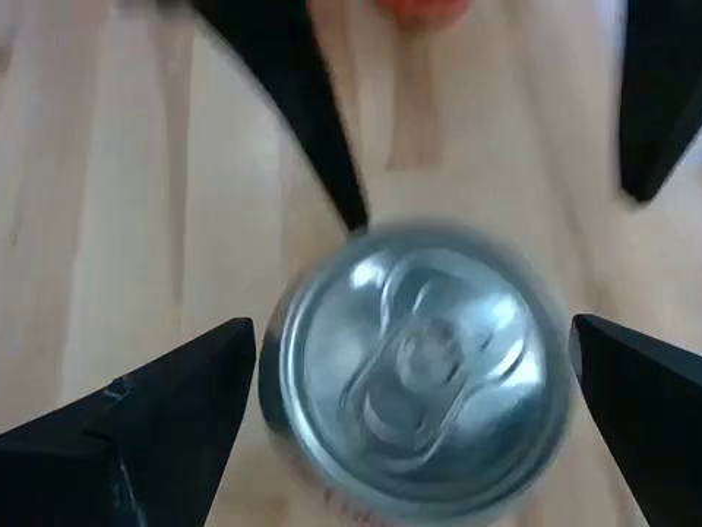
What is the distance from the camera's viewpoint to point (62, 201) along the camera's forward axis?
0.23 meters

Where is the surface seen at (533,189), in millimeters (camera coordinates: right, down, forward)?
(93, -38, 239)

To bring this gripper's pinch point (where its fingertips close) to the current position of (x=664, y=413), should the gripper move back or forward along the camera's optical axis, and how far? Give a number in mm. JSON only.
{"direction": "back", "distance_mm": 33}

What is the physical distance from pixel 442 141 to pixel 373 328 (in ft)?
0.58

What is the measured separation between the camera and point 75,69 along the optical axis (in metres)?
0.25

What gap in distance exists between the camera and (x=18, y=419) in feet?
0.63

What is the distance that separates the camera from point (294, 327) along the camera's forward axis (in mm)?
94

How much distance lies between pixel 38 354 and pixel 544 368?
19.9cm

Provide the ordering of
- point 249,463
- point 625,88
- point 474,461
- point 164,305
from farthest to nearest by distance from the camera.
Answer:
point 164,305 → point 249,463 → point 625,88 → point 474,461

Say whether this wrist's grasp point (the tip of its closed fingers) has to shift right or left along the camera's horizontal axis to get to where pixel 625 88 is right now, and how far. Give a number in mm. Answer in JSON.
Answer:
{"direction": "right", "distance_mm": 60}

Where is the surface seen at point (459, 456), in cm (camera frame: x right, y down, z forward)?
(2.1, 3.7, 9.0)

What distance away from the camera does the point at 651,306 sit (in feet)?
0.72

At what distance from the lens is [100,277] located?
21.3 centimetres

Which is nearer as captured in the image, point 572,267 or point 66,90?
point 572,267

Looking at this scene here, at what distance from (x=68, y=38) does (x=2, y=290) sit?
13.8cm

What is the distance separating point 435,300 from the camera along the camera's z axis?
0.09m

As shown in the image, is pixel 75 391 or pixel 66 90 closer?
pixel 75 391

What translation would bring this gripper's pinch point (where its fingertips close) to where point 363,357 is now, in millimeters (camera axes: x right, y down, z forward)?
(-14, 0, -16)

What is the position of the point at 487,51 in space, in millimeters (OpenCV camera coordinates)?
(79, -121, 269)

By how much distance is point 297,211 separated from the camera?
0.751 feet

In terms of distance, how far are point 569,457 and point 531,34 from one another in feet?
0.76

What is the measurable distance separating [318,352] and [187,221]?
153 millimetres

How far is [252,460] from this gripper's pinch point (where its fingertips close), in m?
0.12

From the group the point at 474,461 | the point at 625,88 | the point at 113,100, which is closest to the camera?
the point at 474,461

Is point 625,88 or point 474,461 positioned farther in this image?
point 625,88

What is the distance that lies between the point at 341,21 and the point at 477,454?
253 millimetres

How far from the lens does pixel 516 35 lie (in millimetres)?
275
